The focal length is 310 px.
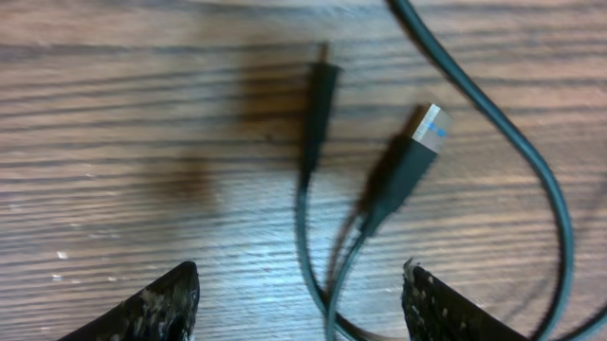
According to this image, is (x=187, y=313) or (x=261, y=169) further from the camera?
(x=261, y=169)

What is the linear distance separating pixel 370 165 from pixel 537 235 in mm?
79

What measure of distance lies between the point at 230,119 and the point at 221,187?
25 mm

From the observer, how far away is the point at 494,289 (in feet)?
0.44

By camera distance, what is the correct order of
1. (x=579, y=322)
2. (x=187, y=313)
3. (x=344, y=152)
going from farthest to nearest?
(x=579, y=322)
(x=344, y=152)
(x=187, y=313)

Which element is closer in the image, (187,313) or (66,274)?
(187,313)

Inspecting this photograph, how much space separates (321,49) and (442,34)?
1.55 inches

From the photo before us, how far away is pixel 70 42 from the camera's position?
93mm

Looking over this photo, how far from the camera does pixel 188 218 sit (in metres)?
0.11

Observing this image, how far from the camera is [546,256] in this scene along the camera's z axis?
130mm

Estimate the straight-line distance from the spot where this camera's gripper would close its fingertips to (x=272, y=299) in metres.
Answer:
0.04

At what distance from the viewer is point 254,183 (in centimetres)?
11.1

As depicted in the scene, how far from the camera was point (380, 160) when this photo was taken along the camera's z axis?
11.1cm

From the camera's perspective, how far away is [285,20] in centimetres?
9.5

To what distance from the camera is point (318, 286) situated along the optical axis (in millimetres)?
127

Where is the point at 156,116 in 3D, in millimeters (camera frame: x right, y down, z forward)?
(-49, -18, 101)

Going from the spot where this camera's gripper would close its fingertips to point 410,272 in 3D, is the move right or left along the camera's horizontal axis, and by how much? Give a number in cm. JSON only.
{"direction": "right", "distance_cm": 3.3}

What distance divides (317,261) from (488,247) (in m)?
0.07

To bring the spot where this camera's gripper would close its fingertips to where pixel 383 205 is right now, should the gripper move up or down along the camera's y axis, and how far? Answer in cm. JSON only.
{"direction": "up", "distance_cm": 2.1}

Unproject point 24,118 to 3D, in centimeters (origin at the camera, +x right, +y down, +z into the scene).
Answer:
(-9.1, -1.7, 9.9)

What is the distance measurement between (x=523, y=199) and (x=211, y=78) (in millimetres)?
125

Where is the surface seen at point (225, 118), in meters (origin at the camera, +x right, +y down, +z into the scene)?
(-0.027, -0.017, 0.103)

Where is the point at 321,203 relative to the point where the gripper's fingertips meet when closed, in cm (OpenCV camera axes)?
(0.7, -2.2, 2.0)

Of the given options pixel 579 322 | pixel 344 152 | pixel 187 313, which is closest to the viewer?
pixel 187 313

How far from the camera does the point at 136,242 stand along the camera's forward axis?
116 millimetres

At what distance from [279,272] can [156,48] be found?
0.299 ft

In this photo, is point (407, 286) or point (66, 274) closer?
point (407, 286)
